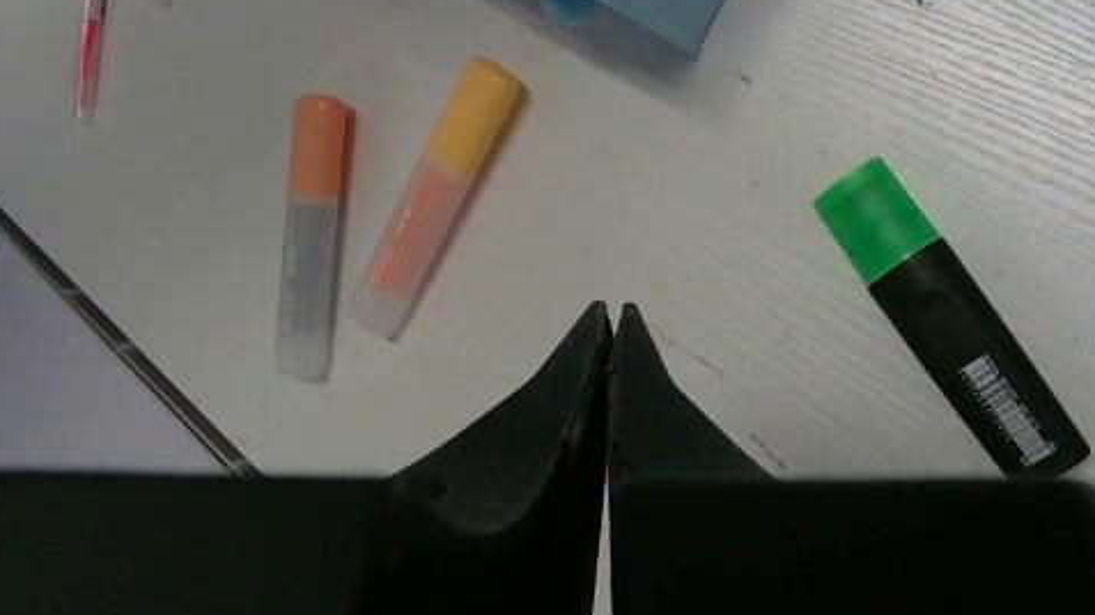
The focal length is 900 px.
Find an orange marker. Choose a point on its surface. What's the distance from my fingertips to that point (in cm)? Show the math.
Where the fingertips would meet: at (612, 322), depth ≈ 14.9 cm
Orange marker: at (490, 92), depth ≈ 33.6 cm
Forward = object depth - fingertip depth = 33.6 - 14.9 = 18.7 cm
Right of the fingertips ≈ -5.3 cm
Down from the fingertips ≈ -6.5 cm
Distance = √(forward² + right² + down²) = √(18.7² + (-5.3)² + (-6.5)²) = 20.5 cm
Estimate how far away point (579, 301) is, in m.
0.33
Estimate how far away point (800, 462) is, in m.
0.29
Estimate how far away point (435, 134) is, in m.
0.34
